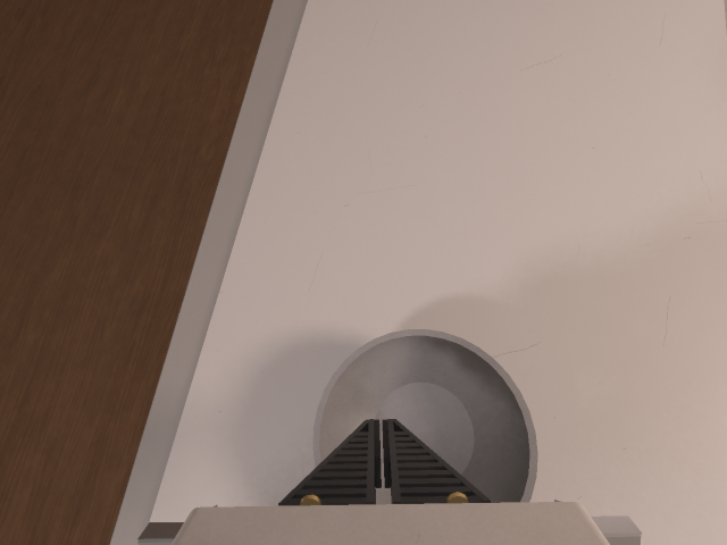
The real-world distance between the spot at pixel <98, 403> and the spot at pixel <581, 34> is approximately 1294 millimeters.
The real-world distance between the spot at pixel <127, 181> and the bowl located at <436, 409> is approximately 1416 millimeters.
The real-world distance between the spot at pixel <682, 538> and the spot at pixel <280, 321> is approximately 213 millimeters.
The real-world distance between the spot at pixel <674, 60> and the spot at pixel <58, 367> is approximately 1443 millimeters.
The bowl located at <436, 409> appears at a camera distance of 198 millimeters.
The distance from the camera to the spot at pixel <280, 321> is 232 millimeters.
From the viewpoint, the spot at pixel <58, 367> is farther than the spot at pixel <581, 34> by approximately 878 millimeters.
